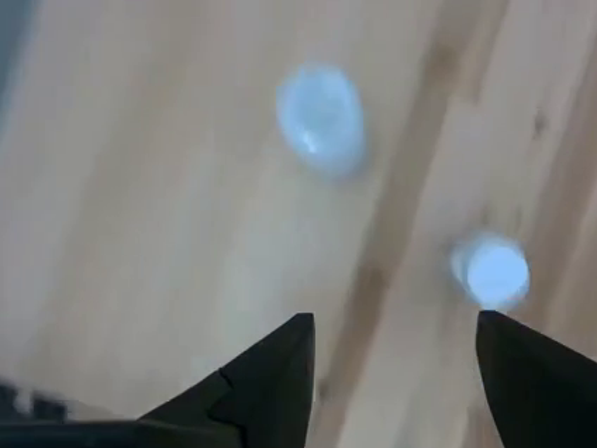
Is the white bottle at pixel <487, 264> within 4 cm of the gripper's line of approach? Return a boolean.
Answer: false
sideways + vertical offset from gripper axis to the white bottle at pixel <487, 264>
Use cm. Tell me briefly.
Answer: It's 7.3 cm right and 4.8 cm down.
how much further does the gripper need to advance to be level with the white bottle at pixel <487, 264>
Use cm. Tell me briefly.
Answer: Estimated 16.9 cm.
